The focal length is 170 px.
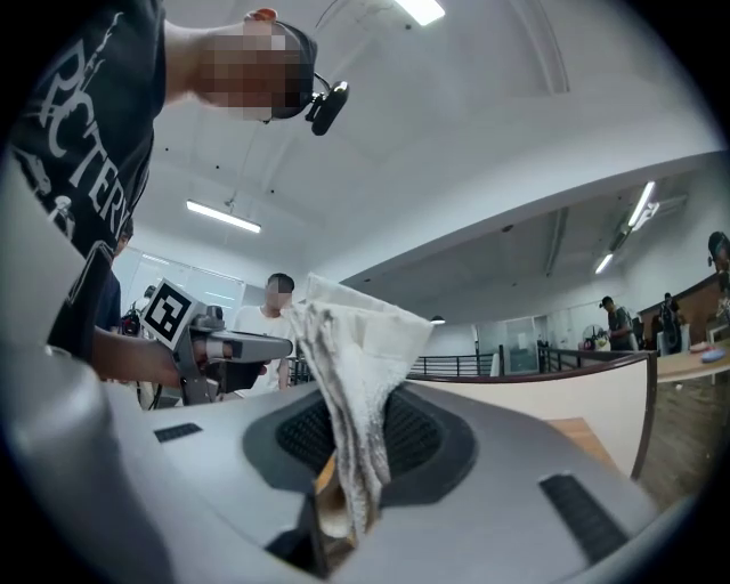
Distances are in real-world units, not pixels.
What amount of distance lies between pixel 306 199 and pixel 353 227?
1156 millimetres

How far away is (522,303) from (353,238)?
13.609 feet

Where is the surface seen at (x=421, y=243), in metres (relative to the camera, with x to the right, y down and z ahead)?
(0.530, -0.458, 1.555)

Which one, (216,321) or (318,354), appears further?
(216,321)

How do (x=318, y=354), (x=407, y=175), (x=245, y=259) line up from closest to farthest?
(x=318, y=354) → (x=407, y=175) → (x=245, y=259)

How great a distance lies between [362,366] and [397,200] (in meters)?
2.241

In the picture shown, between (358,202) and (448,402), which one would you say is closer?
(448,402)

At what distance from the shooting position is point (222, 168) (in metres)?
1.955

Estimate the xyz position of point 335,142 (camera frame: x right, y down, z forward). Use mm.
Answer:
(-409, -2073, 1921)

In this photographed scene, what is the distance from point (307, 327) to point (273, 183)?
3.403m

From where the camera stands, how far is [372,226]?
2.181 meters

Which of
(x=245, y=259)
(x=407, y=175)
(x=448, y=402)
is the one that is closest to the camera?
(x=448, y=402)

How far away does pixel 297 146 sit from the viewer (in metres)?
1.940

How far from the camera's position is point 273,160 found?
6.663ft

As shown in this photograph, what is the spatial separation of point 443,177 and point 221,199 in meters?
3.647

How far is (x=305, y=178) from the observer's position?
2.430 meters

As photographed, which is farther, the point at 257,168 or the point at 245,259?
the point at 245,259

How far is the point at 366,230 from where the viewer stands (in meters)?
2.244

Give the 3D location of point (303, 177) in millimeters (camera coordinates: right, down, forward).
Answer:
(-997, -1858, 2406)

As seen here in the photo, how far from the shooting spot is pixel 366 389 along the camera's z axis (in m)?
0.085

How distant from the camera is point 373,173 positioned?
7.697ft

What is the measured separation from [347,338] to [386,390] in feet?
0.121

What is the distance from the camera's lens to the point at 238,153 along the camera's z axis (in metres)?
1.821
